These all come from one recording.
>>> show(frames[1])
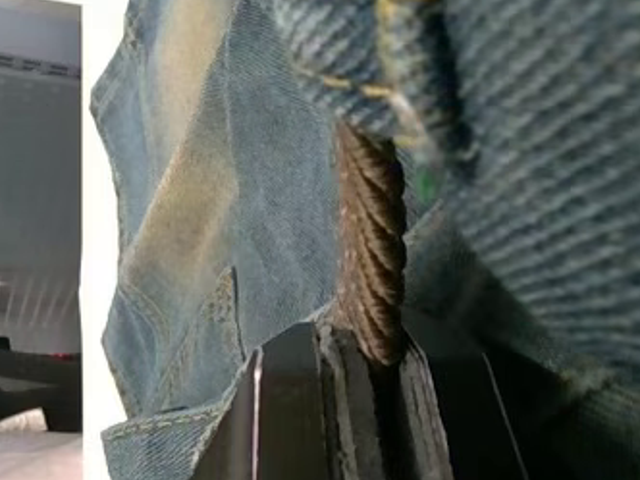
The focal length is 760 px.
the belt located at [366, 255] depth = 7 cm
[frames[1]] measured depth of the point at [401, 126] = 6 cm
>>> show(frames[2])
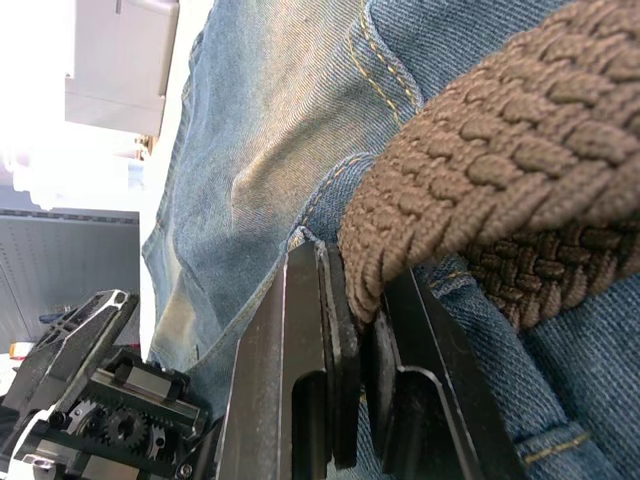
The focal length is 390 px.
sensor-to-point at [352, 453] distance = 6 cm
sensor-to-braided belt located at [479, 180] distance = 6 cm
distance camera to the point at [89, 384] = 14 cm
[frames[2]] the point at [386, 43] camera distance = 10 cm
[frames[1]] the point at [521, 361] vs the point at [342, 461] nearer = the point at [342, 461]
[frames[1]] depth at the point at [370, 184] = 7 cm
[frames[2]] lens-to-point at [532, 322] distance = 7 cm
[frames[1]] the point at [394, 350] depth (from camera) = 8 cm
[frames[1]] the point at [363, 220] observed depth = 7 cm
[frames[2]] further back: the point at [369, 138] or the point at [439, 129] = the point at [369, 138]
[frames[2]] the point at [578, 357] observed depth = 7 cm
